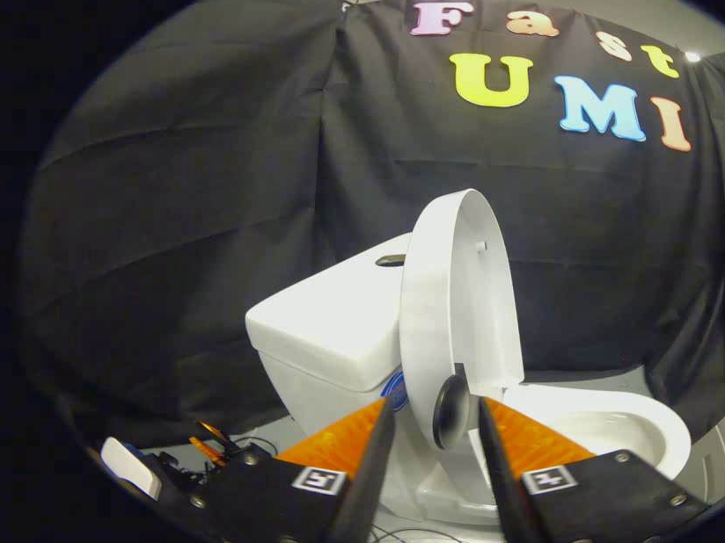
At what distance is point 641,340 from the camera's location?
801mm

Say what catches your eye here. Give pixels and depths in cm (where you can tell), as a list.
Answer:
- cistern (334,319)
- open bowl (619,429): 30.5 cm
- dark round knob (451,409)

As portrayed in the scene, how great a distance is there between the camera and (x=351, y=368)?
174 millimetres

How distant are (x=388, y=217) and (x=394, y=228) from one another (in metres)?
0.054

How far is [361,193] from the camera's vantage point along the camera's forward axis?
1020 millimetres

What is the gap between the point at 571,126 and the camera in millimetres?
697

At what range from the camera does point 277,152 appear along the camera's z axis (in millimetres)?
901

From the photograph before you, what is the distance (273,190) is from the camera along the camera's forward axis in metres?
0.928

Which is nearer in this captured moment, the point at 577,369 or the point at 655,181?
the point at 655,181

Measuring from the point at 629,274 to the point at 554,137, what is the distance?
71.9cm

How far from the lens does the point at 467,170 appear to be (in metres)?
0.907

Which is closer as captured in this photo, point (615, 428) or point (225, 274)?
point (615, 428)

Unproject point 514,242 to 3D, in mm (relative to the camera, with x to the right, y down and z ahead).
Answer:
(553, -129, 934)

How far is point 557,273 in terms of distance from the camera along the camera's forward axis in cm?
90.5

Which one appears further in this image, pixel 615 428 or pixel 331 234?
pixel 331 234

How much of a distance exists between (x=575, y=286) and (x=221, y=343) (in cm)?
134.5

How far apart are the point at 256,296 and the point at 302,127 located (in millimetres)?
719

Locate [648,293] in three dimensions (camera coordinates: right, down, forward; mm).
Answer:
(1191, 108, 735)
